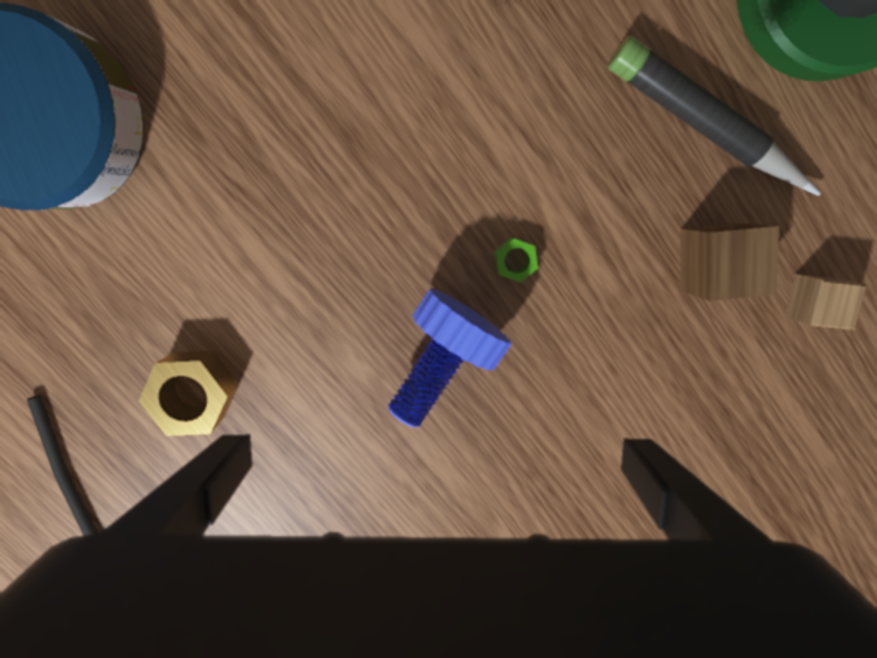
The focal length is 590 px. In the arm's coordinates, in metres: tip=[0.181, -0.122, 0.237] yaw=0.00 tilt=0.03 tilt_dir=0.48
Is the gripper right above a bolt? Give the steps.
Bolt: at (439, 359)
Spot straight below the gripper: (431, 325)
Error right in the image ≈ 0.003 m
Error up in the image ≈ -0.010 m
Image right, in the arm's axes = (cos(yaw), sin(yaw)) = (cos(0.00), sin(0.00)) = (1.000, 0.000)
Image up, in the arm's axes = (-sin(yaw), cos(yaw)) = (0.000, 1.000)
Move = error right × image right + error up × image up = 0.003 × (1.000, 0.000) + (-0.010) × (0.000, 1.000) = (0.003, -0.010) m
Goal = tip + move = (0.181, -0.122) + (0.003, -0.010) = (0.184, -0.132) m
Distance to move = √(0.003² + (-0.010)²) = 0.010 m
Lined up (within 0.02 m)? 0.010 < 0.02, so yes
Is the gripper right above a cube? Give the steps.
Cube: at (729, 261)
Spot straight below the gripper: (431, 325)
Error right in the image ≈ 0.138 m
Error up in the image ≈ 0.038 m
Image right, in the arm's axes = (cos(yaw), sin(yaw)) = (cos(0.00), sin(0.00)) = (1.000, 0.000)
Image up, in the arm's axes = (-sin(yaw), cos(yaw)) = (0.000, 1.000)
Move = error right × image right + error up × image up = 0.138 × (1.000, 0.000) + 0.038 × (0.000, 1.000) = (0.138, 0.038) m
Goal = tip + move = (0.181, -0.122) + (0.138, 0.038) = (0.319, -0.084) m
Distance to move = √(0.138² + 0.038²) = 0.143 m
Lined up (within 0.02 m)? 0.143 ≥ 0.02, so no
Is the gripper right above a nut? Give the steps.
Nut: at (529, 259)
Spot straight below the gripper: (431, 325)
Error right in the image ≈ 0.049 m
Error up in the image ≈ 0.035 m
Image right, in the arm's axes = (cos(yaw), sin(yaw)) = (cos(0.00), sin(0.00)) = (1.000, 0.000)
Image up, in the arm's axes = (-sin(yaw), cos(yaw)) = (0.000, 1.000)
Move = error right × image right + error up × image up = 0.049 × (1.000, 0.000) + 0.035 × (0.000, 1.000) = (0.049, 0.035) m
Goal = tip + move = (0.181, -0.122) + (0.049, 0.035) = (0.230, -0.087) m
Distance to move = √(0.049² + 0.035²) = 0.060 m
Lined up (within 0.02 m)? 0.060 ≥ 0.02, so no
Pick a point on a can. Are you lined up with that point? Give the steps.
Can: at (62, 115)
Spot straight below the gripper: (431, 325)
Error right in the image ≈ -0.158 m
Error up in the image ≈ 0.099 m
Image right, in the arm's axes = (cos(yaw), sin(yaw)) = (cos(0.00), sin(0.00)) = (1.000, 0.000)
Image up, in the arm's axes = (-sin(yaw), cos(yaw)) = (0.000, 1.000)
Move = error right × image right + error up × image up = -0.158 × (1.000, 0.000) + 0.099 × (0.000, 1.000) = (-0.158, 0.099) m
Goal = tip + move = (0.181, -0.122) + (-0.158, 0.099) = (0.023, -0.023) m
Distance to move = √((-0.158)² + 0.099²) = 0.186 m
Lined up (within 0.02 m)? 0.186 ≥ 0.02, so no
